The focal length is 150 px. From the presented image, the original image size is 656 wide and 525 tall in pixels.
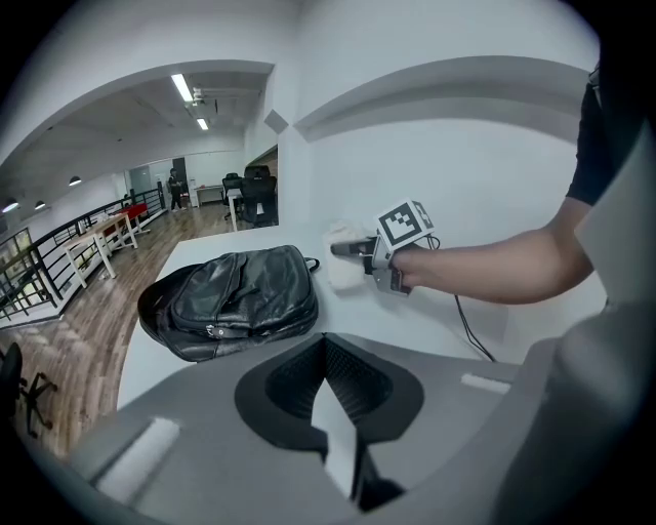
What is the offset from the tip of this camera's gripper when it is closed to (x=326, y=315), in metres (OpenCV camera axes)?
(-0.003, 0.069, 0.223)

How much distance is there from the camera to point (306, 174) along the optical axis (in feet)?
4.488

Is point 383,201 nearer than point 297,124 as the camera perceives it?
Yes

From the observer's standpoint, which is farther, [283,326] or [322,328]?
[322,328]

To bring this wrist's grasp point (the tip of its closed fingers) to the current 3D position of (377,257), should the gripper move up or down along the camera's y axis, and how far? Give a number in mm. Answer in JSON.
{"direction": "up", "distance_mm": 57}

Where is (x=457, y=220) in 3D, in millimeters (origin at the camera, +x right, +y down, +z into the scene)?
(502, -148, 468)

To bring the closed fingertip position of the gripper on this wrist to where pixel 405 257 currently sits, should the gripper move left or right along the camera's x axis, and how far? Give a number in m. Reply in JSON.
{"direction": "right", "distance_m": 0.123}

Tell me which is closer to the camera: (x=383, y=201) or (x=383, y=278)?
(x=383, y=278)

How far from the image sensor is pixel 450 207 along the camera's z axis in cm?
48.0

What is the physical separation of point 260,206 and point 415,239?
2.212 meters

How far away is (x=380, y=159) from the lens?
2.261 ft

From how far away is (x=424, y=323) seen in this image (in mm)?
314

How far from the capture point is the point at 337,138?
0.907m

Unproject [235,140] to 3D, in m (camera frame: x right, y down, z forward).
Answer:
(-3.009, -4.053, 4.053)

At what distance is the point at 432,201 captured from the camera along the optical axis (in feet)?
1.763

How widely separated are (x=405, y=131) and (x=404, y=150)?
0.089 m

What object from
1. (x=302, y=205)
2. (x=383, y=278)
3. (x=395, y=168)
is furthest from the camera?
(x=302, y=205)

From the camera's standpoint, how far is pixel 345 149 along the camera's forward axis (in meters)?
0.873

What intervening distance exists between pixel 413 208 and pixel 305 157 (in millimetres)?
1431

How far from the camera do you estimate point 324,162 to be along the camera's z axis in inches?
43.50

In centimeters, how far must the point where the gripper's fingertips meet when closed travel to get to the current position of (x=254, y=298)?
17.3

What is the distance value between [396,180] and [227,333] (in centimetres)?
82.8

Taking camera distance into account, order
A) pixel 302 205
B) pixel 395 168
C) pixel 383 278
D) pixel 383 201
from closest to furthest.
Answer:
pixel 383 278, pixel 395 168, pixel 383 201, pixel 302 205

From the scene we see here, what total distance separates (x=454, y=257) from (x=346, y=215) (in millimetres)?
896

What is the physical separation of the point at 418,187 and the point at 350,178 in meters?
0.471

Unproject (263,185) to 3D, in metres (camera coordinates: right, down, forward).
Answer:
(-0.794, -0.996, 1.857)

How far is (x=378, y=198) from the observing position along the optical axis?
2.525 feet
